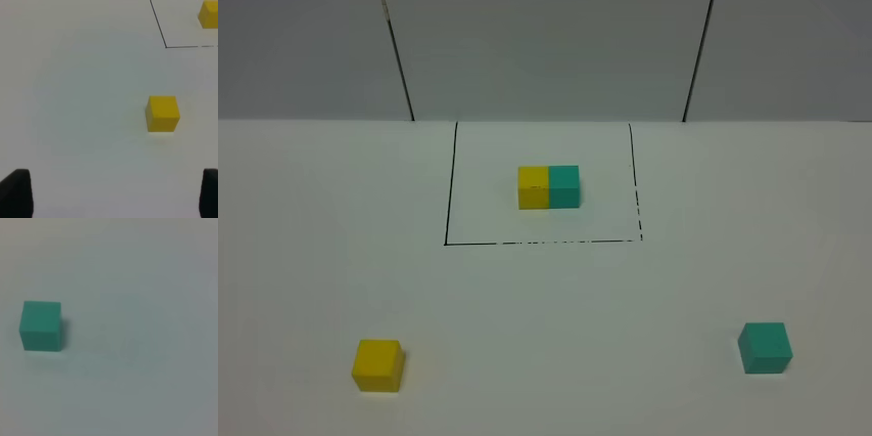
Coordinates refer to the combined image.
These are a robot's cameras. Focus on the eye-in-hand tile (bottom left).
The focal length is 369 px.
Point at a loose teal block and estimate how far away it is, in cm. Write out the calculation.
Location: (40, 325)
Endpoints: (40, 301), (40, 351)
Apparent span = 351 - 301 = 50 px
Actual span: about 5.4 cm
Depth = focal length * actual span / apparent span = 369 * 5.4 / 50 = 39.9 cm
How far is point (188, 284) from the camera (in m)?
0.474
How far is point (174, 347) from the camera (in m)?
0.416
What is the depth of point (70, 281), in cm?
46.8
